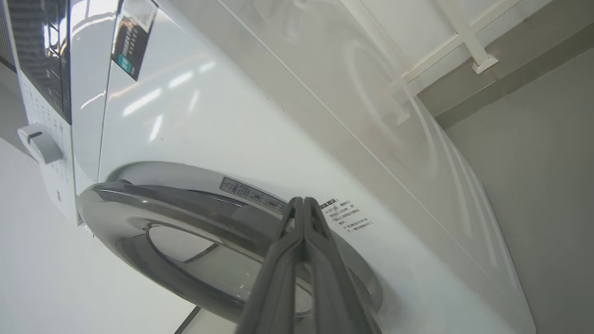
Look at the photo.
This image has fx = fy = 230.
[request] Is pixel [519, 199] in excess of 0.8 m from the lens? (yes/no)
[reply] no
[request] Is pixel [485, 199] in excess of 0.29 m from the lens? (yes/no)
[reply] yes
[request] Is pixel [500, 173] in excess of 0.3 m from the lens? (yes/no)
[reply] yes
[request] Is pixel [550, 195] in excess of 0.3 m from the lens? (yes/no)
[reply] yes
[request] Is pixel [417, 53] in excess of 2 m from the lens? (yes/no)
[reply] no
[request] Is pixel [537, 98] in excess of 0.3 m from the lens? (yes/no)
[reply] yes
